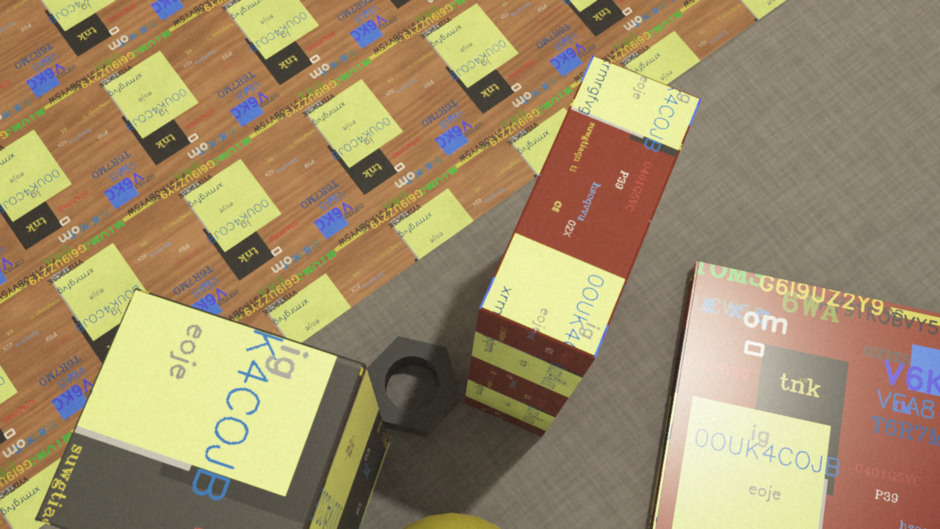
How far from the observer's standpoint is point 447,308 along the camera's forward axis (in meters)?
0.521

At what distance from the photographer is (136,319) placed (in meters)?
0.328

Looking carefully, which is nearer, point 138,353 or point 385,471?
point 138,353

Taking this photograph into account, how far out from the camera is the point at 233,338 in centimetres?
32.7

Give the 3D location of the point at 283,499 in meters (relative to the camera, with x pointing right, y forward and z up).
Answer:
(-0.053, 0.314, -0.067)

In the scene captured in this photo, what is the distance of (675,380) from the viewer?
507mm

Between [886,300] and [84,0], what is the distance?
1.103 m

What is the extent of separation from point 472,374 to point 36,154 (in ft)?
3.274

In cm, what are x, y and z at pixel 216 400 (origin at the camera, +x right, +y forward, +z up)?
(-7.4, 32.2, -4.0)

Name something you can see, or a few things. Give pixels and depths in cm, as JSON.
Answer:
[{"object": "nut", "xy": [427, 359], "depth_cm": 49.3}]

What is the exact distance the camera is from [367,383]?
348 mm

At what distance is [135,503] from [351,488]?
103 millimetres

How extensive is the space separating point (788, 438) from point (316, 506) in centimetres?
25.7

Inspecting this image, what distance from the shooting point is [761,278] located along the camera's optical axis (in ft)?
1.699

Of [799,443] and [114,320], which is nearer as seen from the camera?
[799,443]

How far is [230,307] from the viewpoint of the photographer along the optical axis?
1239mm

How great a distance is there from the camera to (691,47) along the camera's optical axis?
1349 mm

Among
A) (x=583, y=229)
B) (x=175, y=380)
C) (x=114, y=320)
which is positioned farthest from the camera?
(x=114, y=320)
